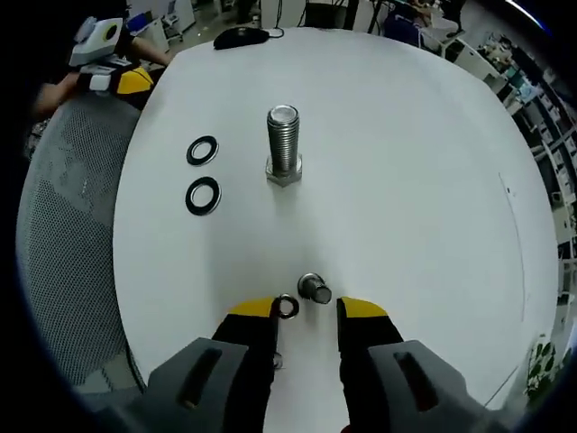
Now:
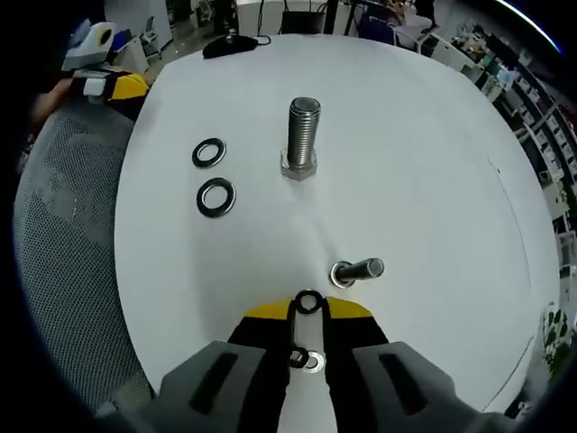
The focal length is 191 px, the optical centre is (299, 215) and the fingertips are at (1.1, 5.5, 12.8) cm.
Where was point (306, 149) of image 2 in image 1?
[288, 157]
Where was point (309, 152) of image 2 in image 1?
[292, 160]
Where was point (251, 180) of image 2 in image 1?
[237, 182]
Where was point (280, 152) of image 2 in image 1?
[267, 156]
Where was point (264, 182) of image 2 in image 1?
[249, 185]
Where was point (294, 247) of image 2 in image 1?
[271, 251]
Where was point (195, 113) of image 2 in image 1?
[195, 108]
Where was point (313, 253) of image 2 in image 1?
[291, 258]
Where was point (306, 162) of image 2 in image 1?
[289, 170]
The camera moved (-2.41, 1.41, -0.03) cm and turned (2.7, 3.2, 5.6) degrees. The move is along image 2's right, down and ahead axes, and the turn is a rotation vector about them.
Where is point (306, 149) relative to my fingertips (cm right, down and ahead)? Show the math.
In image 1: (288, 157)
Lens distortion: small
With the camera's turn undone = (288, 157) rotated by (-2.7, -3.2, -5.6) degrees = (272, 168)
Disparity in x = 272 - 306 = -34 px
Pixels from centre = 272 - 299 = -27 px
Depth = (focal length × move right - pixels from centre × move ahead) / disparity = (191 × (-2.41) - (-27) × (-0.03)) / (-34) = (-460.31 - 0.81) / (-34) = -461.12 / (-34) = 13.6 cm
Right of the camera ≈ 0.5 cm
Down from the camera ≈ -4.9 cm
Offset = (right, down, depth) - fingertips = (0.5, -4.9, 13.6) - (1.1, 5.5, 12.8) = (-0.6, -10.4, 0.8) cm
Would the fingertips close on that exact spot? no
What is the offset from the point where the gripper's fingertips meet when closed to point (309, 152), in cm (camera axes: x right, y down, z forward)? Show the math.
In image 1: (292, 160)
Lens distortion: small
With the camera's turn undone = (292, 160) rotated by (-2.7, -3.2, -5.6) degrees = (277, 171)
Disparity in x = 277 - 309 = -32 px
Pixels from centre = 277 - 299 = -22 px
Depth = (focal length × move right - pixels from centre × move ahead) / disparity = (191 × (-2.41) - (-22) × (-0.03)) / (-32) = (-460.31 - 0.66) / (-32) = -460.97 / (-32) = 14.4 cm
Right of the camera ≈ 0.8 cm
Down from the camera ≈ -5.0 cm
Offset = (right, down, depth) - fingertips = (0.8, -5.0, 14.4) - (1.1, 5.5, 12.8) = (-0.3, -10.5, 1.6) cm
Would the fingertips close on that exact spot? no
